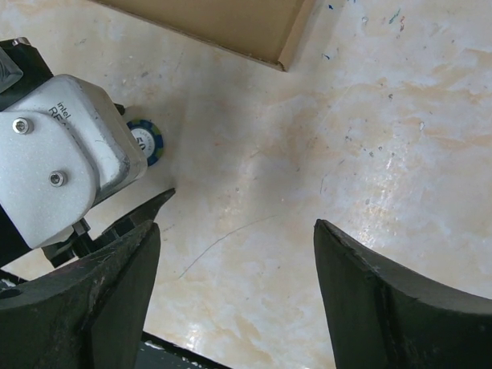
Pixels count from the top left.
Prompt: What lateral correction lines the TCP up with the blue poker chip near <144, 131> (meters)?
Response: left 0.078

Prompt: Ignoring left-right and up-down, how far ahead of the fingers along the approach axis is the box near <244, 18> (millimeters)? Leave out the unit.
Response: 175

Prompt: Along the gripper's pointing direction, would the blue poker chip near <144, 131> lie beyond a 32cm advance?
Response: No.

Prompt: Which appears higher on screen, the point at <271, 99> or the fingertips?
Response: The point at <271, 99>.

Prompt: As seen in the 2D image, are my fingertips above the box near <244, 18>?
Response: No.

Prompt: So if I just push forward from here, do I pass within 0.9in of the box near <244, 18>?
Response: Yes.

